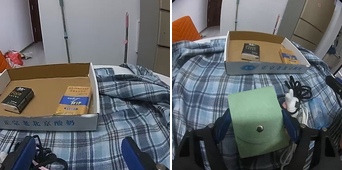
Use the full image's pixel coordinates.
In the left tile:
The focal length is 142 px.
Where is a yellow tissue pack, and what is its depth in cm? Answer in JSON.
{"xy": [75, 100], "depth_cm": 26.9}
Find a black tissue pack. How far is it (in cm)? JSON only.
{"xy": [19, 98], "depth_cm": 28.1}
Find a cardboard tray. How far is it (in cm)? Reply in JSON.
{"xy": [41, 123], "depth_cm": 22.1}
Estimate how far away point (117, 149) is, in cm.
20.1
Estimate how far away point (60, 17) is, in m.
1.158
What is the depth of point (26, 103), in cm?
29.3
